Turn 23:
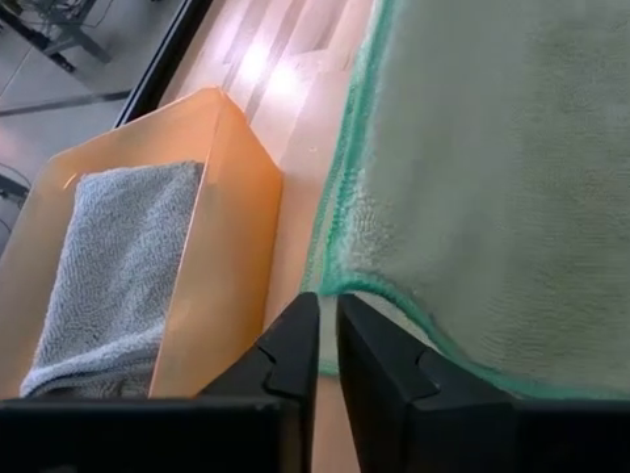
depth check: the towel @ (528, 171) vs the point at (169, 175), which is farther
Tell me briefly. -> My answer is the point at (169, 175).
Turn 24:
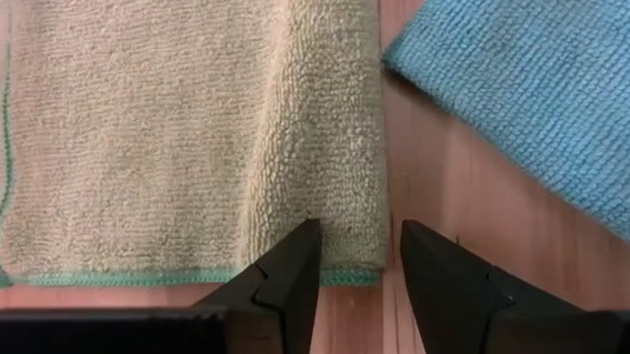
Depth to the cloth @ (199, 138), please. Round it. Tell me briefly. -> I'd say 5 in.
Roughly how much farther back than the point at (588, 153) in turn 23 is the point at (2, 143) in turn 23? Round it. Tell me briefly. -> Just about 129 in.
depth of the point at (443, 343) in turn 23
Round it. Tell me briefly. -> Depth: 6 in.
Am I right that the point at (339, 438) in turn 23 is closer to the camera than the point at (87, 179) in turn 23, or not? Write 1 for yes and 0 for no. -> 1
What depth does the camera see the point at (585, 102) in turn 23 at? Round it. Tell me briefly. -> About 7 in from the camera.
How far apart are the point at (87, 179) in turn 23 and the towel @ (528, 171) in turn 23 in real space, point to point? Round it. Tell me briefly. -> Around 10 in.
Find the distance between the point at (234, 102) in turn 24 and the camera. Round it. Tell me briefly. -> I'd estimate 5 in.
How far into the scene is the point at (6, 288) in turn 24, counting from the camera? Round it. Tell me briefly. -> Estimated at 6 in.
